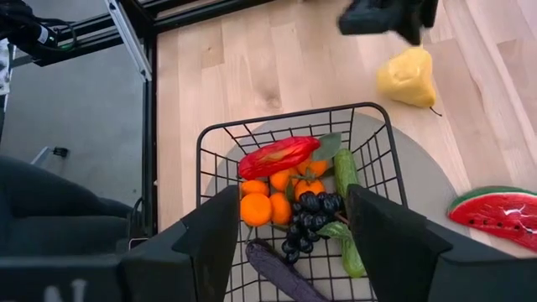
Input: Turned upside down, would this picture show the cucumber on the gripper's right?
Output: No
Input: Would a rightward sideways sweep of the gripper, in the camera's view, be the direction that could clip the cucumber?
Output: Yes
